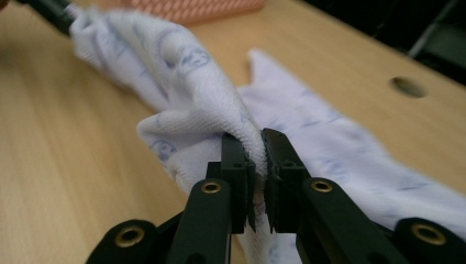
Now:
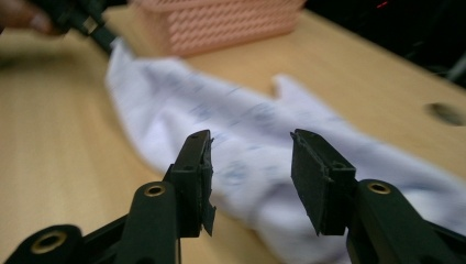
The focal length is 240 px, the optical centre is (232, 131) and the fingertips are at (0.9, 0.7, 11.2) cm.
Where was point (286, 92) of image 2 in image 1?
[260, 68]
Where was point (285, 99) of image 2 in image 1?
[258, 75]
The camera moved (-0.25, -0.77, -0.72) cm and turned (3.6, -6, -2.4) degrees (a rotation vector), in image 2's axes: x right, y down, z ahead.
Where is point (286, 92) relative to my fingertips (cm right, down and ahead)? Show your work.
Same point in image 1: (260, 68)
Lens distortion: small
Without the rotation = (260, 68) rotated by (-3.6, 6, 2.4) degrees = (288, 85)
Parallax in y = 85 − 92 = -7 px, too small to triangulate
Estimated depth ≈ 32.4 cm
Right of the camera = (x − centre x) × depth / focal length = (286 − 232) × 32.4 / 240 = 7.3 cm
Down from the camera = (y − centre y) × depth / focal length = (92 − 131) × 32.4 / 240 = -5.3 cm
From the fingertips = (right, down, depth) − fingertips = (7.3, -5.3, 32.4) − (0.9, 0.7, 11.2) = (6.4, -6.0, 21.2) cm
If I closed now, would that point be between the fingertips? no
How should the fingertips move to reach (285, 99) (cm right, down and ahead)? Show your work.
Same point in image 1: (258, 75)
Lens distortion: small
Without the rotation = (258, 75) rotated by (-3.6, 6, 2.4) degrees = (285, 92)
Parallax in y = 92 − 99 = -7 px, too small to triangulate
Estimated depth ≈ 31.6 cm
Right of the camera = (x − centre x) × depth / focal length = (285 − 232) × 31.6 / 240 = 7.0 cm
Down from the camera = (y − centre y) × depth / focal length = (99 − 131) × 31.6 / 240 = -4.2 cm
From the fingertips = (right, down, depth) − fingertips = (7.0, -4.2, 31.6) − (0.9, 0.7, 11.2) = (6.1, -4.9, 20.4) cm
If I closed now, would that point be between the fingertips? no
